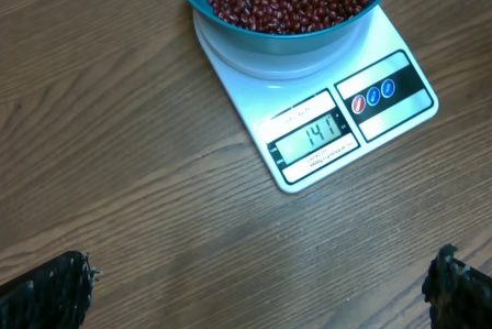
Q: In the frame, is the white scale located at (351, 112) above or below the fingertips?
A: above
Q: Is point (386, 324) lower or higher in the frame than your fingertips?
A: lower
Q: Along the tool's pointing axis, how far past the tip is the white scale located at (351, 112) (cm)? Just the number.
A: 20.6
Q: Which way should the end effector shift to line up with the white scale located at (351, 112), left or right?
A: right
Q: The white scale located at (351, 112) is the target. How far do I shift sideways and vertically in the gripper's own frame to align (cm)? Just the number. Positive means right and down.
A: (7.3, 3.3)
